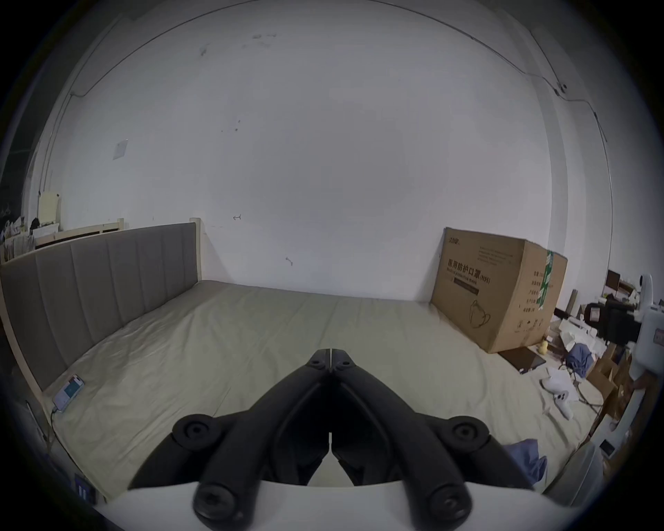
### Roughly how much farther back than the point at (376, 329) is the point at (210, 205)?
about 21.6 centimeters

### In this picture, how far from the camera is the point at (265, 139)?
about 93.3 centimeters

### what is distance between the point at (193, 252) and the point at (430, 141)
about 158.4 centimeters

